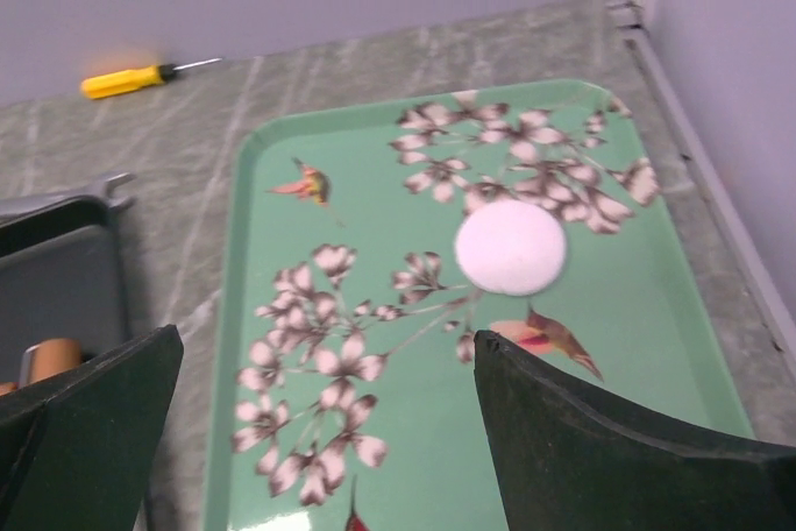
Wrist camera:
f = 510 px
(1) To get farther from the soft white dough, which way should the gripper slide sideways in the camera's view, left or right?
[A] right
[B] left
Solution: [B] left
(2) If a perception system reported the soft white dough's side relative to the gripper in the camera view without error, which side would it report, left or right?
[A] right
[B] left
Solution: [A] right
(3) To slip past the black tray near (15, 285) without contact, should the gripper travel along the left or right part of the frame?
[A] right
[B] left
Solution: [A] right
